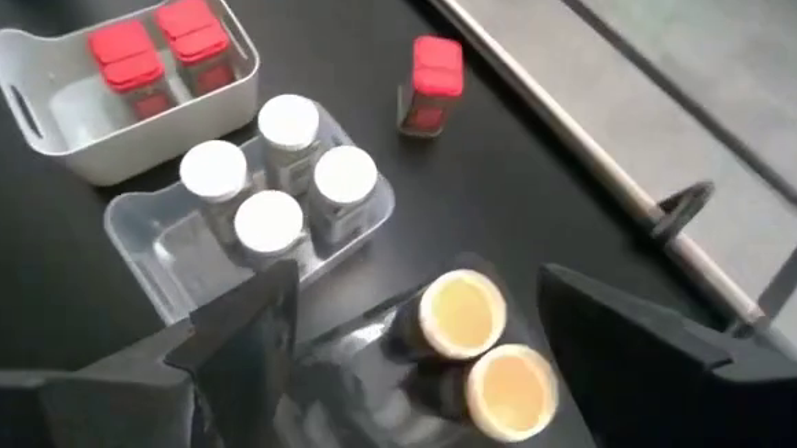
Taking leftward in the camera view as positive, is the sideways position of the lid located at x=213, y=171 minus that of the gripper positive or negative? positive
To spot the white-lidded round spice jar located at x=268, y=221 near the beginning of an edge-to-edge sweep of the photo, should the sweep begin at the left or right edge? left
